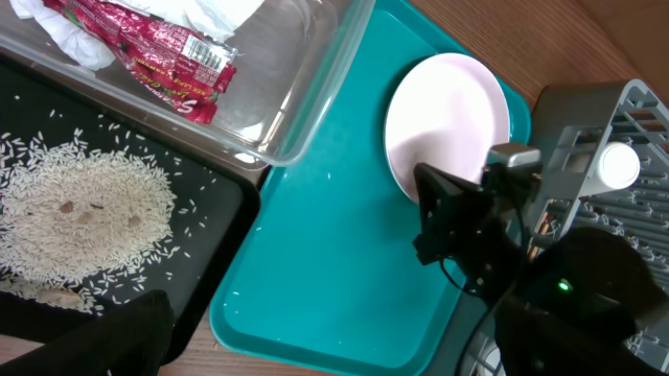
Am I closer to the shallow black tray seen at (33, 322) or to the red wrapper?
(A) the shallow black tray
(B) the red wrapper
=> B
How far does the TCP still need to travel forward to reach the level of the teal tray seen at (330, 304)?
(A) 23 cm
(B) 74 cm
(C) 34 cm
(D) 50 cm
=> A
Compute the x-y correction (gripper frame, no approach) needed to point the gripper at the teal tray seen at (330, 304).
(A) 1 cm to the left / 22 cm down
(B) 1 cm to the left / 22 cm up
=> A
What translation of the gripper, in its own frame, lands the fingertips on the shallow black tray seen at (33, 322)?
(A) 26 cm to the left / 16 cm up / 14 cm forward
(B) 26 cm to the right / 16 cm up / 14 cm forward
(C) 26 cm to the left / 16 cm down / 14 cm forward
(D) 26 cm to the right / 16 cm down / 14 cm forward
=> C
